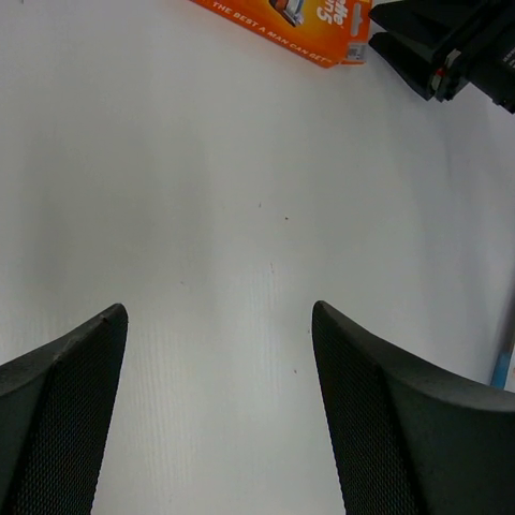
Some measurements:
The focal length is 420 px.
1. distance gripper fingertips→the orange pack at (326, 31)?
0.340 m.
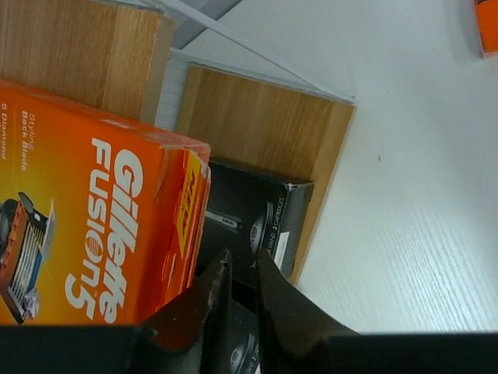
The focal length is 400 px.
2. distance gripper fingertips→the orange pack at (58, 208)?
0.067 m.
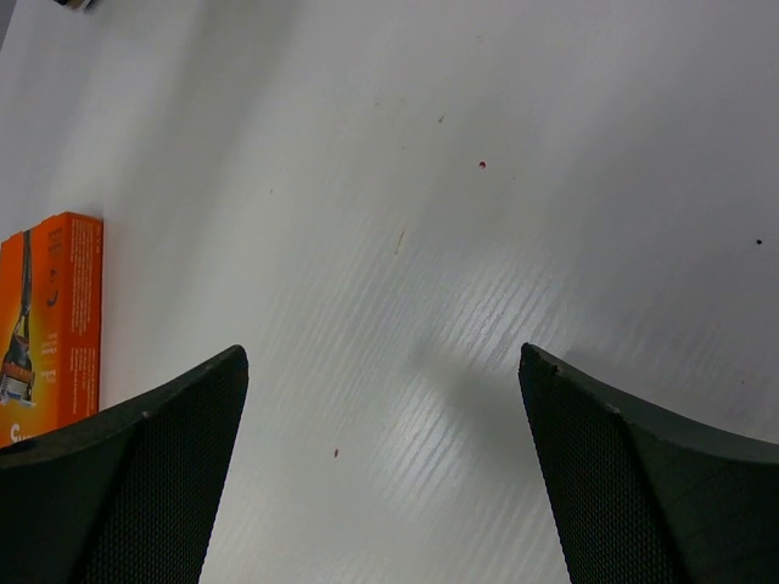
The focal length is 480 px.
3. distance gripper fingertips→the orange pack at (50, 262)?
0.287 m.
